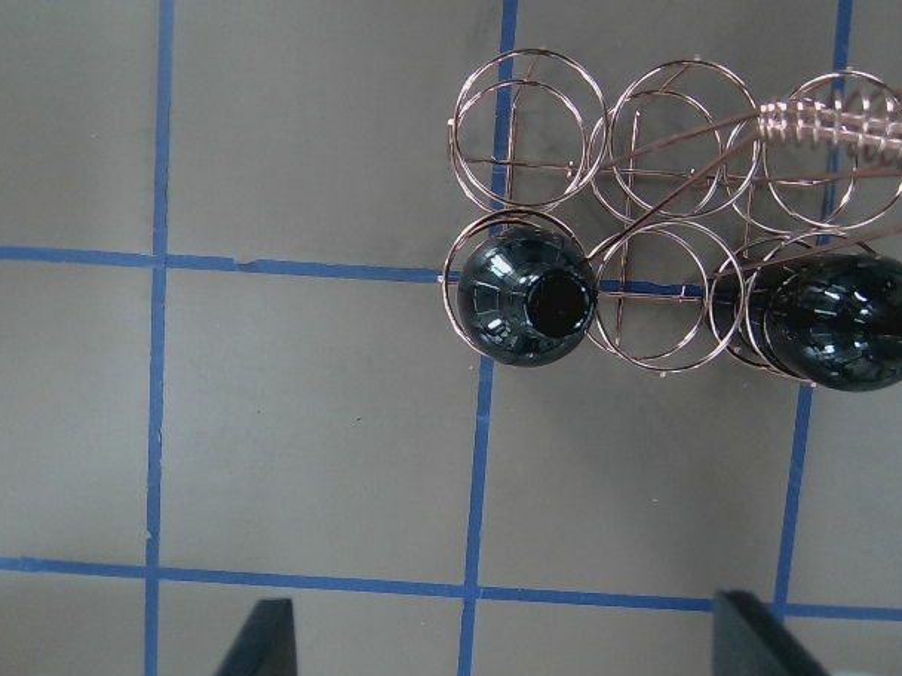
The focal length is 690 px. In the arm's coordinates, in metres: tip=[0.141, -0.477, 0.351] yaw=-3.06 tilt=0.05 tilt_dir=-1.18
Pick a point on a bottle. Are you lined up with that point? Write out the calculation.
Bottle: pixel (525, 282)
Spot straight below the gripper: (472, 409)
Offset right in the picture ~ 0.018 m
Offset up in the picture ~ 0.081 m
Picture right, in the arm's axes = (cos(yaw), sin(yaw)) = (cos(-3.06), sin(-3.06)) = (-0.997, -0.082)
Picture up, in the arm's axes = (-sin(yaw), cos(yaw)) = (0.082, -0.997)
Move = offset right * picture right + offset up * picture up = 0.018 * (-0.997, -0.082) + 0.081 * (0.082, -0.997) = (-0.011, -0.082) m
Goal = tip + move = (0.141, -0.477) + (-0.011, -0.082) = (0.130, -0.559) m
Distance to move = sqrt((-0.011)**2 + (-0.082)**2) = 0.083 m
Lined up (within 0.02 m)? 0.083 >= 0.02, so no
